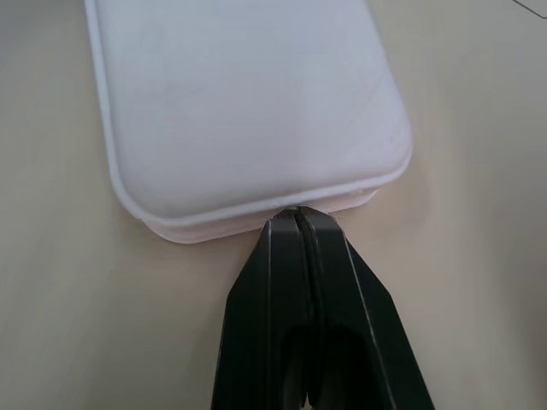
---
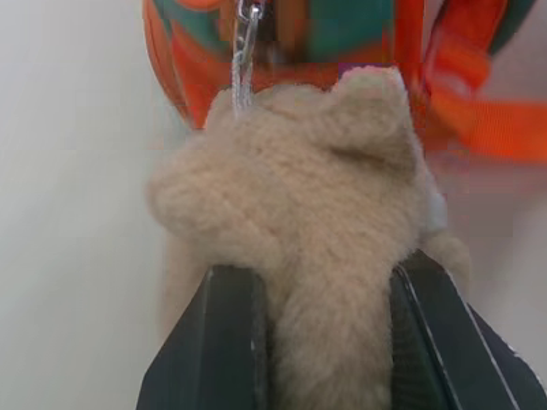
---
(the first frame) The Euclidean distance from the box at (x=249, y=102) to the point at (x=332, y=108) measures 0.024 metres.
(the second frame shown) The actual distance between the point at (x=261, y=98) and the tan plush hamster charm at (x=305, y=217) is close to 0.030 metres.
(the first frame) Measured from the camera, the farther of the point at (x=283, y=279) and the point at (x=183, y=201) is the point at (x=183, y=201).
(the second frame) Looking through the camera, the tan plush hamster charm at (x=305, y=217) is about 0.084 metres away.
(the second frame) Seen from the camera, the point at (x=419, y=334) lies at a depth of 0.067 metres.
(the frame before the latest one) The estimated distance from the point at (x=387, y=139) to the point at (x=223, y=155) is 0.045 metres.
